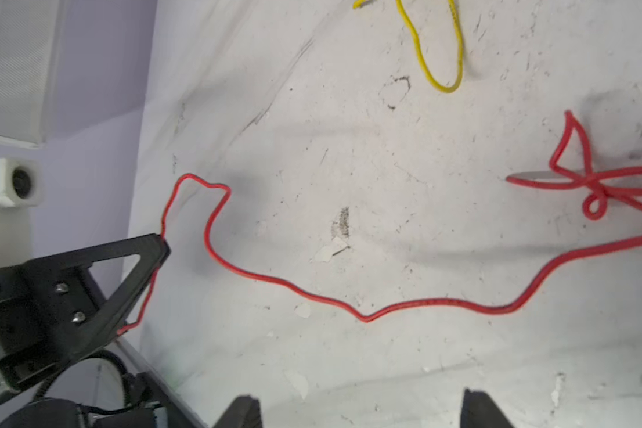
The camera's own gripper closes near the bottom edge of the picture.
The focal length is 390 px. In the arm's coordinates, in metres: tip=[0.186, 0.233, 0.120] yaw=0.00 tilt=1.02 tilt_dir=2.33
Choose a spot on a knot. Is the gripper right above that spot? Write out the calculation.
Knot: at (598, 195)
Spot straight below the gripper: (539, 353)
Offset right in the image ≈ 0.029 m
Offset up in the image ≈ 0.059 m
Image right, in the arm's axes = (cos(yaw), sin(yaw)) = (cos(0.00), sin(0.00)) = (1.000, 0.000)
Image up, in the arm's axes = (-sin(yaw), cos(yaw)) = (0.000, 1.000)
Move = offset right × image right + offset up × image up = 0.029 × (1.000, 0.000) + 0.059 × (0.000, 1.000) = (0.029, 0.059) m
Target = tip + move = (0.186, 0.233) + (0.029, 0.059) = (0.215, 0.292) m
Length of the move = √(0.029² + 0.059²) = 0.066 m
Lined up (within 0.02 m)? 0.066 ≥ 0.02, so no
